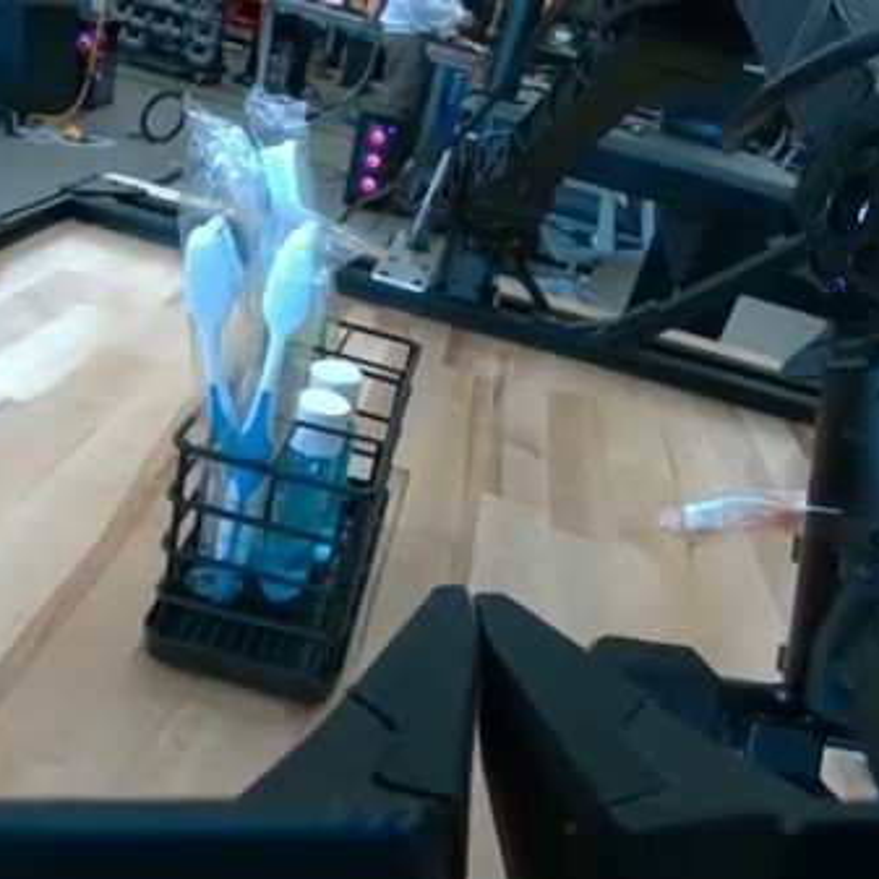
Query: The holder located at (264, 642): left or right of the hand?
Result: left
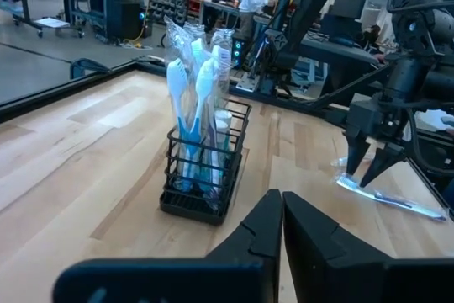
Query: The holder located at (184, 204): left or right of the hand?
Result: left
